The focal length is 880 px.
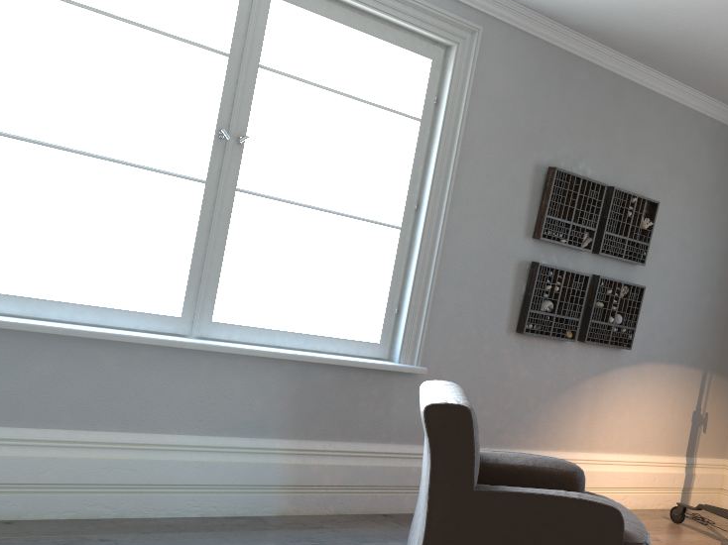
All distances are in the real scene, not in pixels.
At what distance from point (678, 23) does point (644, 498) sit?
310cm

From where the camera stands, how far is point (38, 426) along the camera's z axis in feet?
11.2

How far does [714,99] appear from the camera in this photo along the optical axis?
5805mm

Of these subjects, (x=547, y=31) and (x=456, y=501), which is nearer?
(x=456, y=501)

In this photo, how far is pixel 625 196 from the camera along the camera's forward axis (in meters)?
5.39

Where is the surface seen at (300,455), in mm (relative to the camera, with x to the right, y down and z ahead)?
(-306, 873, 4180)

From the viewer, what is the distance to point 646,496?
5.90 m

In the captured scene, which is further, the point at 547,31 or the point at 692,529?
the point at 692,529

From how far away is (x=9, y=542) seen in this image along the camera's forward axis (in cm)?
312

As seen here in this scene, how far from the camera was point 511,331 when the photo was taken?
5006 mm

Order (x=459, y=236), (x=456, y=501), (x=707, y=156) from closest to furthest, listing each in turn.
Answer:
(x=456, y=501) < (x=459, y=236) < (x=707, y=156)

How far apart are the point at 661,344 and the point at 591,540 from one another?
3.06 meters

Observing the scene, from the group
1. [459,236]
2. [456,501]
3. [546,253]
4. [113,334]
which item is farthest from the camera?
[546,253]

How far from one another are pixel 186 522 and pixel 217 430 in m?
0.42

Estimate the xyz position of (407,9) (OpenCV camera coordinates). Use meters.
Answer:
(0.21, -1.28, 4.29)

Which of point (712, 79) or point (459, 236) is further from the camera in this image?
point (712, 79)

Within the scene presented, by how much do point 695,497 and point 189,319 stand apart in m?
4.18

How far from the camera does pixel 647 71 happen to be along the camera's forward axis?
5.40m

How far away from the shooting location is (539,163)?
499 cm

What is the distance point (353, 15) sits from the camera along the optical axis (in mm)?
4170

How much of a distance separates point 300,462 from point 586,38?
2.83m

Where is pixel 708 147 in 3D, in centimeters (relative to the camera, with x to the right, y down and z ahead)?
(230, -84, 597)

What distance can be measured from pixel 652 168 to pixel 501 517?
10.6 feet
